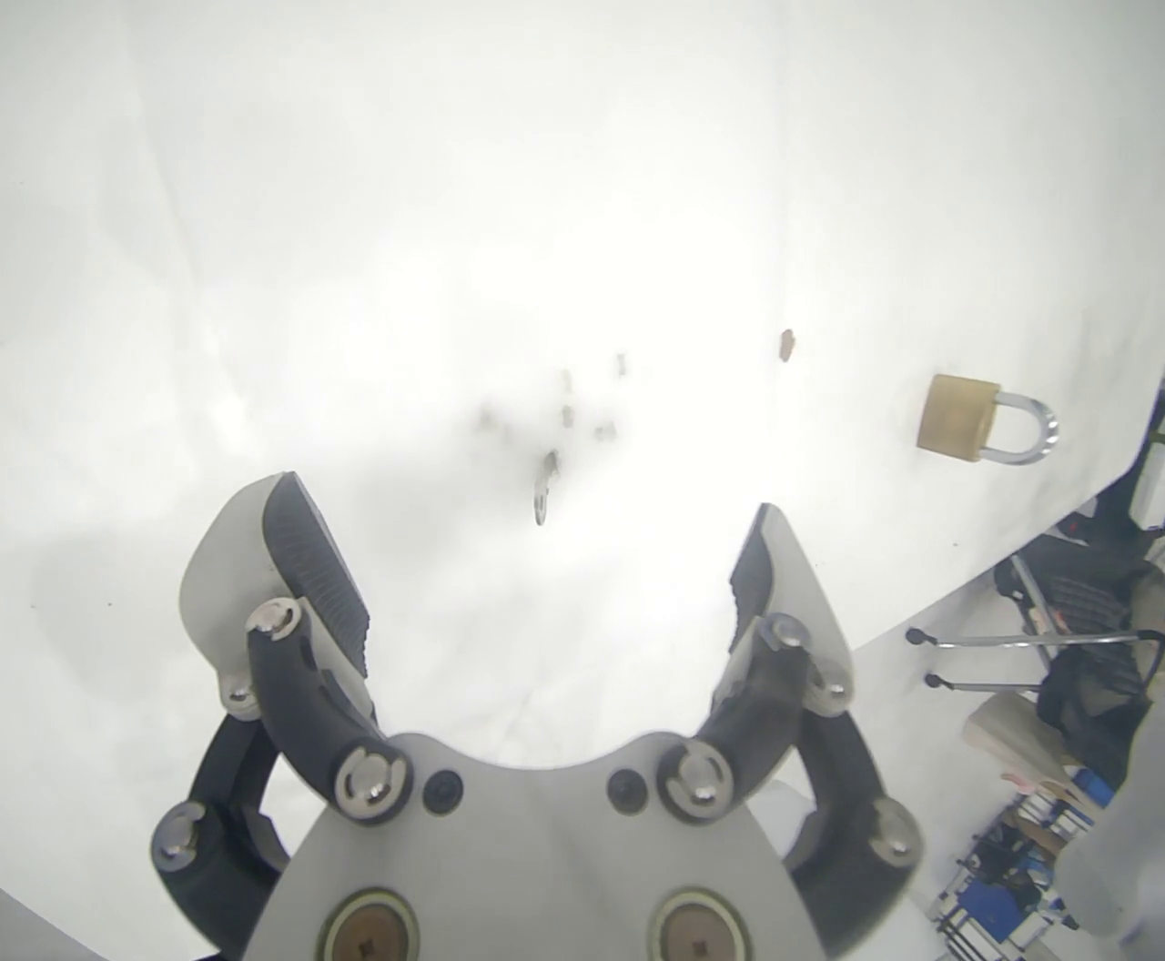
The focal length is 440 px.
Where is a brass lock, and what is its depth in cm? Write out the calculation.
Position in the image: (960, 405)
Endpoints: (983, 457), (999, 384)
Apparent size = sqrt((999 - 983)^2 + (457 - 384)^2) = 75 px
Actual size: about 4.0 cm
Distance = focal length * actual size / apparent size = 440 * 4.0 / 75 = 23.5 cm
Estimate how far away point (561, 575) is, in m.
0.194
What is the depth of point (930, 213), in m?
0.199
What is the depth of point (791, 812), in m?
0.417
